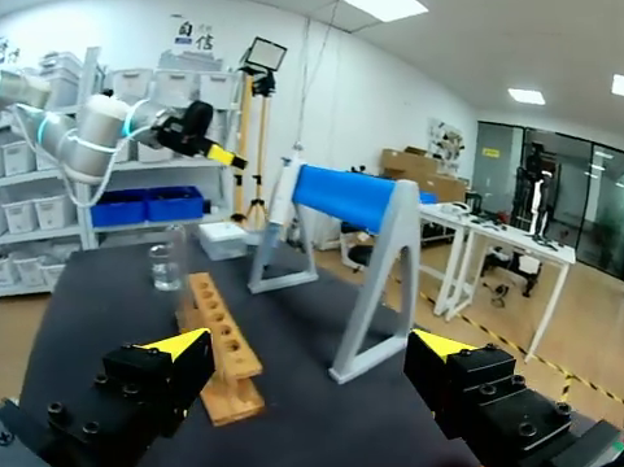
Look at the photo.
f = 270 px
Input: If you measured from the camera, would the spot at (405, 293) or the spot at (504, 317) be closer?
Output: The spot at (405, 293).
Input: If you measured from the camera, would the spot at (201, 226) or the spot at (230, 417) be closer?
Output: The spot at (230, 417).
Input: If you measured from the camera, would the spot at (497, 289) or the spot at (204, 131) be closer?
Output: The spot at (204, 131).
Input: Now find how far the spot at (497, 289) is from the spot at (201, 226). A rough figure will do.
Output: 266 cm.
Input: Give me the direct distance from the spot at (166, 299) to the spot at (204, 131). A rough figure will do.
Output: 35 cm.
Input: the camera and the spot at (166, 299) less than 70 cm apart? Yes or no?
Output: Yes.
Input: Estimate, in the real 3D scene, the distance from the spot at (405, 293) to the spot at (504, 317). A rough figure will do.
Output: 213 cm.
